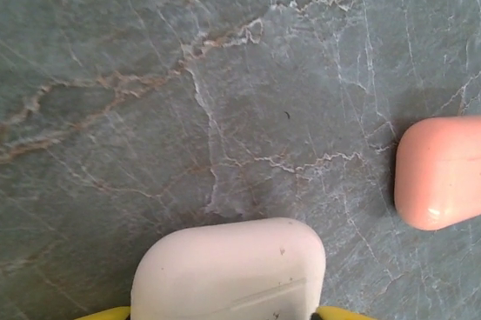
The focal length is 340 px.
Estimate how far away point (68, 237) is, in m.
0.081
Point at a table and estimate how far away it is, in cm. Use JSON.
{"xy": [76, 116], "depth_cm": 7.7}
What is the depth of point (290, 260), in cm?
8.6
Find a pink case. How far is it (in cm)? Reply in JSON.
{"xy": [448, 172], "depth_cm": 12.8}
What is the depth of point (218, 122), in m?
0.096
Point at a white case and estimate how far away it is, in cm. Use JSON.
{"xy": [226, 286], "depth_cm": 7.6}
